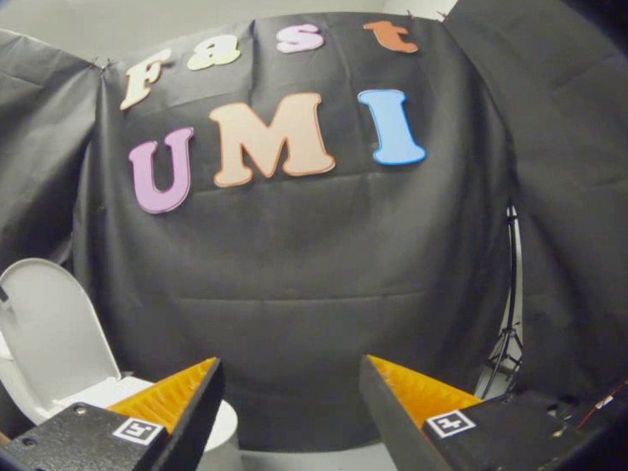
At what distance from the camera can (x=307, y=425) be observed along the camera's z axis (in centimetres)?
36.0

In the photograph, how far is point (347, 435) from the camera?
0.353m

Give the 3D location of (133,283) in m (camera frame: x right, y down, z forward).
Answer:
(-0.311, 0.095, 0.394)

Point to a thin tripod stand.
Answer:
[512, 328]

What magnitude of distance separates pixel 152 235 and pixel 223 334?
0.214m

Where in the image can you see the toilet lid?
[52, 334]

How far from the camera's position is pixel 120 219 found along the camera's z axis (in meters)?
0.395

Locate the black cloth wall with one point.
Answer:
[296, 294]

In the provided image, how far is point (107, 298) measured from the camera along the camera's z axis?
15.89 inches

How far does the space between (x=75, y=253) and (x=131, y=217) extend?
0.184 meters

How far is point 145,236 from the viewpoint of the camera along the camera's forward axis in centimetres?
39.2

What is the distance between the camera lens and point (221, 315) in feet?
1.209

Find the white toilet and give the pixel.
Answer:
[221, 463]

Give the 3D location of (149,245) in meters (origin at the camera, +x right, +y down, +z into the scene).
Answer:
(-0.267, 0.018, 0.391)

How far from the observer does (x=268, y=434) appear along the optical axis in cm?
36.9

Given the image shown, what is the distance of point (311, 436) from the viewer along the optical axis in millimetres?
359
